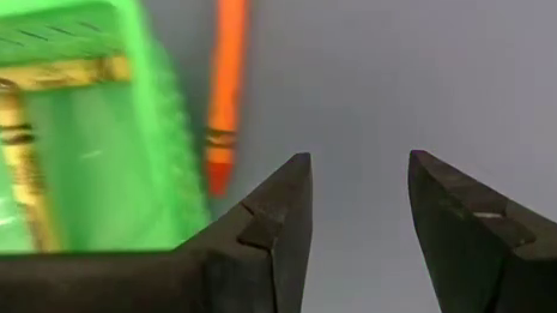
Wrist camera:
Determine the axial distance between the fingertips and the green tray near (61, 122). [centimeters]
3.4 cm.
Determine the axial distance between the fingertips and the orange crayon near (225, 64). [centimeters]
4.1 cm.
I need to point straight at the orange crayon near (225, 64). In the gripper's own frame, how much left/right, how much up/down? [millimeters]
Left: 45 mm; up: 22 mm.
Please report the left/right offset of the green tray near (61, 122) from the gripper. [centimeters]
Left: 10.5 cm.
